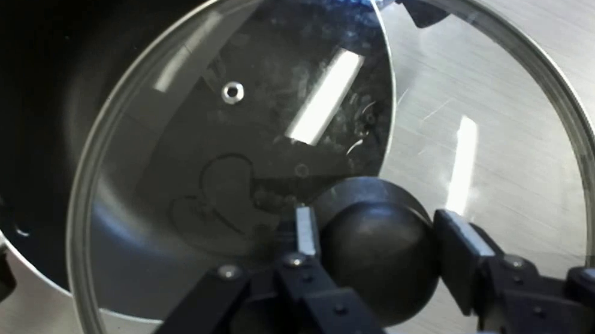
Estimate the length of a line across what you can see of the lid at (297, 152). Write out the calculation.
Real span ≈ 23.7 cm
Edge pixels: (70, 201), (573, 93)
Apparent span = √((573 - 70)² + (201 - 93)²) = 514 px
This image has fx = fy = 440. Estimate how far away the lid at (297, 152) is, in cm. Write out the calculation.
Distance from the camera = focal length · real span / apparent span = 440 · 23.7 / 514 = 20.3 cm
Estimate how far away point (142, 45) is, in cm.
34.1
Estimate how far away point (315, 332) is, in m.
0.096
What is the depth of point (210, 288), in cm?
11.1
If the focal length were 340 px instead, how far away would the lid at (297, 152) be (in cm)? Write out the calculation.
Distance from the camera = focal length · real span / apparent span = 340 · 23.7 / 514 = 15.7 cm
